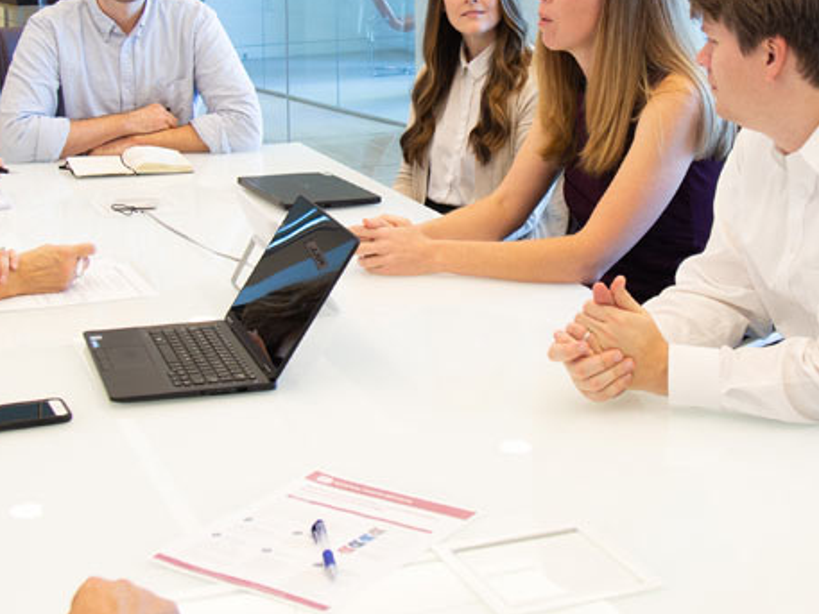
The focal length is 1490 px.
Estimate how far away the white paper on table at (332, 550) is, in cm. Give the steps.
Edge pixels: (154, 556), (471, 511)
True size: about 34.2 cm
Apparent size = sqrt((471 - 154)^2 + (556 - 511)^2) = 320 px
Distance = focal length * true size / apparent size = 1490 * 34.2 / 320 = 159.2 cm
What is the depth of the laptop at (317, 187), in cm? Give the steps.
Edge pixels: (248, 192), (373, 192)
True size: about 30.0 cm
Apparent size = 373 - 248 = 125 px
Distance = focal length * true size / apparent size = 1490 * 30.0 / 125 = 357.6 cm
